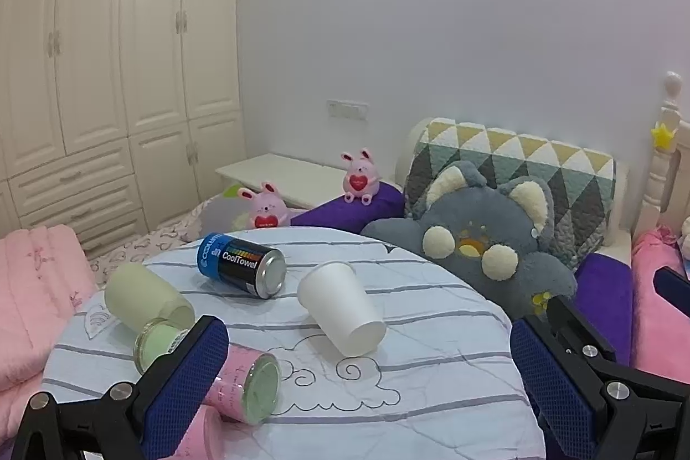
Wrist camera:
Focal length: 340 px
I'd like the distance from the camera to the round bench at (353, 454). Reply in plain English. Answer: I'd estimate 8.9 inches.
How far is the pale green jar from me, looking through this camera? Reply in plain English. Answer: It's about 10.0 inches away.
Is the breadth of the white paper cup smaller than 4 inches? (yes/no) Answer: yes
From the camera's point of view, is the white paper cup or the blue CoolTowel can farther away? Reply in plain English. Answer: I'd go with the blue CoolTowel can.
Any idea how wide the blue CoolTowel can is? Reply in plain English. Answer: I'd put it at 2.4 inches.
